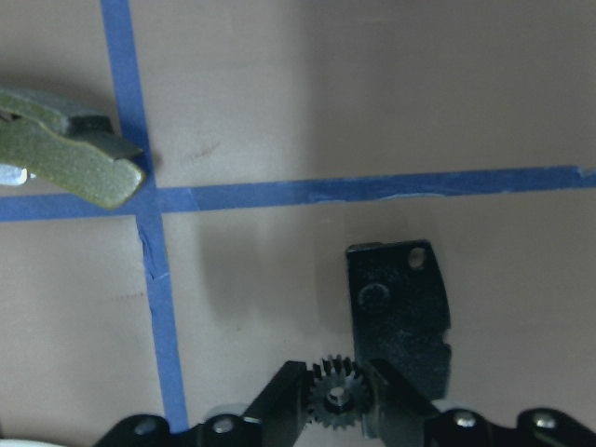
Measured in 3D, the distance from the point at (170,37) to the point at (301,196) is 7.6 cm.
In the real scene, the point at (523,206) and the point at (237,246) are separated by 12.1 cm, point to point.
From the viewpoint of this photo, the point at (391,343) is 18.2 cm away.
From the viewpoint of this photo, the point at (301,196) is 17.5 cm away.
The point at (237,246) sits 17.8 cm from the camera.
